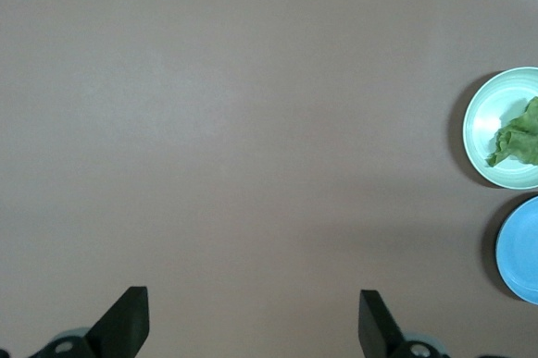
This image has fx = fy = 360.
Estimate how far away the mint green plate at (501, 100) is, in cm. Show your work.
Actual span ≈ 19.9 cm
Edge pixels: (516, 67), (516, 189)
Apparent span = 189 - 67 = 122 px
Depth = focal length · actual span / apparent span = 360 · 19.9 / 122 = 58.7 cm
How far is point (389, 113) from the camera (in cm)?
60.0
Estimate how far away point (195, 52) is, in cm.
59.1
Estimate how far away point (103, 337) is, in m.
0.116
